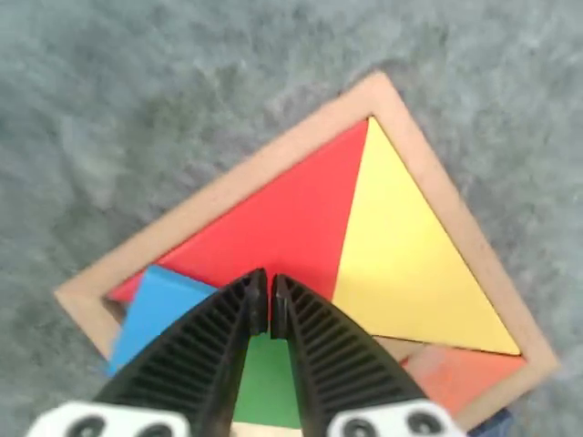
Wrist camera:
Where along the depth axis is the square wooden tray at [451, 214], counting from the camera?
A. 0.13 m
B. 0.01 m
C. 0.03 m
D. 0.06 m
A. 0.13 m
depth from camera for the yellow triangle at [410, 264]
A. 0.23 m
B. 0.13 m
B. 0.13 m
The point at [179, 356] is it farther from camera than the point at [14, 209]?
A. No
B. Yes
A. No
